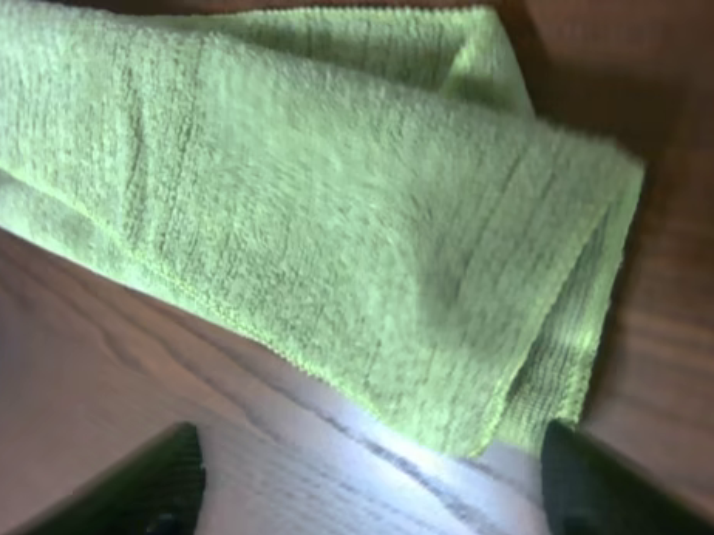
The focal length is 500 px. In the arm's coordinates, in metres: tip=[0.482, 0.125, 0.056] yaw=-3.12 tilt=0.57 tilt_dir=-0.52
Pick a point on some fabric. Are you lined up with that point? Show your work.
Fabric: pixel (292, 164)
Spot straight below the gripper: (445, 386)
Gap right in the image ~ -0.048 m
Gap up in the image ~ 0.059 m
Image right, in the arm's axes = (cos(yaw), sin(yaw)) = (cos(-3.12), sin(-3.12)) = (-1.000, -0.022)
Image up, in the arm's axes = (-sin(yaw), cos(yaw)) = (0.022, -1.000)
Move = gap right * image right + gap up * image up = -0.048 * (-1.000, -0.022) + 0.059 * (0.022, -1.000) = (0.049, -0.058) m
Target = tip + move = (0.482, 0.125) + (0.049, -0.058) = (0.531, 0.067) m
Length of the move = sqrt(0.049**2 + (-0.058)**2) = 0.076 m
Lined up (within 0.02 m)? 0.076 >= 0.02, so no
